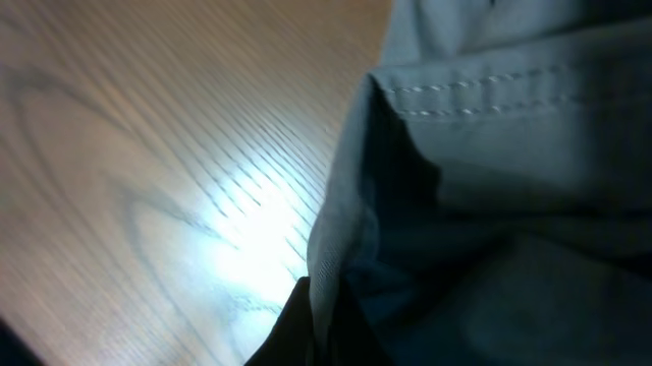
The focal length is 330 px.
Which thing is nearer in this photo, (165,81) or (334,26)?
(334,26)

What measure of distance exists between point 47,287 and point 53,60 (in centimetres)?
16.0

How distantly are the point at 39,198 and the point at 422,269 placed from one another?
0.256m

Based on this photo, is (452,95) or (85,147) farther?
(85,147)

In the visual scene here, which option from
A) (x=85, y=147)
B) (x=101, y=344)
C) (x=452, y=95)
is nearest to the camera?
(x=452, y=95)

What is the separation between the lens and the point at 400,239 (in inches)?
5.88

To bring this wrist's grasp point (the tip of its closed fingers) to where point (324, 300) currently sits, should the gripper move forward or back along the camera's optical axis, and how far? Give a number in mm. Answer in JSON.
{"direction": "back", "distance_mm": 18}

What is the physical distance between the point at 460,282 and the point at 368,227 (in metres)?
0.053

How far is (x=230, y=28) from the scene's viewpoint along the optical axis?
0.589ft

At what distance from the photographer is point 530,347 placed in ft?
0.499

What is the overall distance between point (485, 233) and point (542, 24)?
93 mm

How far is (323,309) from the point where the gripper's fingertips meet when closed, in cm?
2.2

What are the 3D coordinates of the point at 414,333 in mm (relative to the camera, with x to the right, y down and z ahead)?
(41, 69, 148)

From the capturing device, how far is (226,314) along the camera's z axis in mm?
207

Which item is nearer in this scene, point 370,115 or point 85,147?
point 370,115

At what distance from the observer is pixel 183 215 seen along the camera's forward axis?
0.666ft

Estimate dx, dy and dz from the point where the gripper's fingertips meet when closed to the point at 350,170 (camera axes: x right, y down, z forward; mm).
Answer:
(13, -40, 51)

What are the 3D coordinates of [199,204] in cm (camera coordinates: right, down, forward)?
(-7.5, 1.4, 19.9)

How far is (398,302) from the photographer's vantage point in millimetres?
148

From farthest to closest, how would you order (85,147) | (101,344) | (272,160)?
(101,344), (85,147), (272,160)

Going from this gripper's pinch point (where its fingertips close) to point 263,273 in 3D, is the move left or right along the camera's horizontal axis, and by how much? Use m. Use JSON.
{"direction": "left", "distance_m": 0.035}

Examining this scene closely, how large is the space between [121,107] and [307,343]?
0.658 feet

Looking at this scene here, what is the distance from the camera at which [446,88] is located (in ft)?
0.489

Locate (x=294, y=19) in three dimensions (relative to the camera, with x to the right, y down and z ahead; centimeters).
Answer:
(-1.5, -8.4, 17.1)

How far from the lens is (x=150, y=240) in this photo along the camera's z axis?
0.211 meters

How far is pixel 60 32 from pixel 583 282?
31.9 cm

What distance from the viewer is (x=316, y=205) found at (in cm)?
18.3
